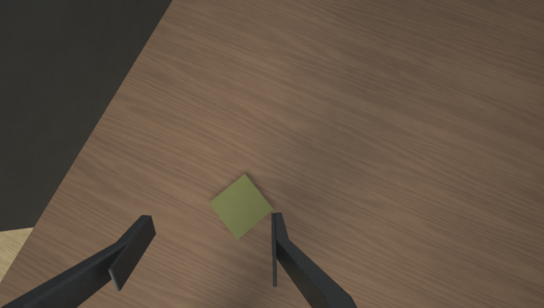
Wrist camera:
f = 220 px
Prompt: which is nearer, the spot at (389, 227) or the spot at (419, 65)
Response: spot at (389, 227)

Prompt: Depth reading at the tile at (240, 206)? Answer in cm.
Response: 36.1

Prompt: Where along the depth axis is the spot at (109, 146), counting from the camera? Answer in cm.
Response: 38.3

